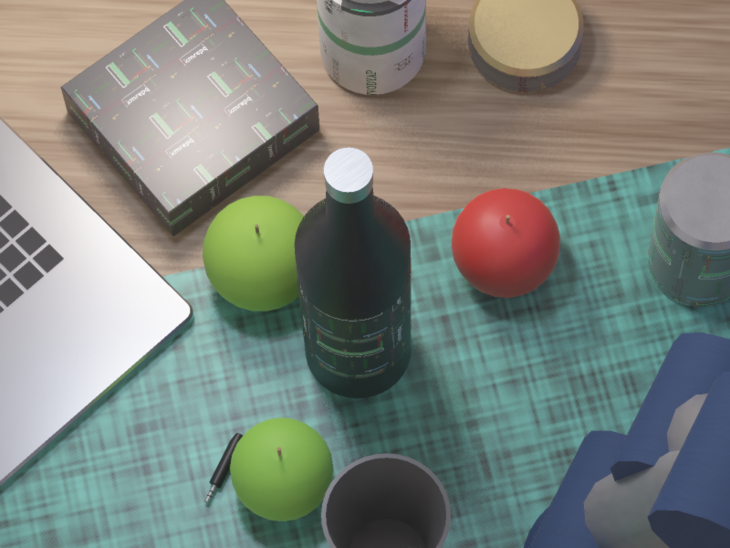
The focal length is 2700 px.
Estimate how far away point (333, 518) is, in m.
1.806
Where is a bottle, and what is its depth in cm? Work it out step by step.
Pixel: (354, 282)
Edge pixels: (297, 274), (410, 271)
Span in pixels = sqrt((410 - 297)^2 + (274 - 271)^2) = 113 px
Actual span ≈ 7.4 cm
Depth = focal length * actual span / span in pixels = 2700 * 7.4 / 113 = 176.8 cm
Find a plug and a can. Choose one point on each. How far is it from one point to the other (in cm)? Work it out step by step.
Plug: at (223, 467), depth ≈ 188.5 cm
Can: at (526, 42), depth ≈ 198.2 cm
Difference in the image plane ≈ 37.5 cm
Depth difference = 198.2 - 188.5 = 9.7 cm
Total distance = sqrt(difference in the image plane^2 + depth difference^2) = sqrt(37.5^2 + 9.7^2) = 38.7 cm
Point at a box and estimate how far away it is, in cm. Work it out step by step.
Pixel: (191, 110)
Edge pixels: (112, 165), (269, 51)
Span in pixels = sqrt((269 - 112)^2 + (165 - 51)^2) = 194 px
Actual span ≈ 14.1 cm
Depth = focal length * actual span / span in pixels = 2700 * 14.1 / 194 = 196.2 cm
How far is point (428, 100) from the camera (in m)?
2.005
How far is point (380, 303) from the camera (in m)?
1.762
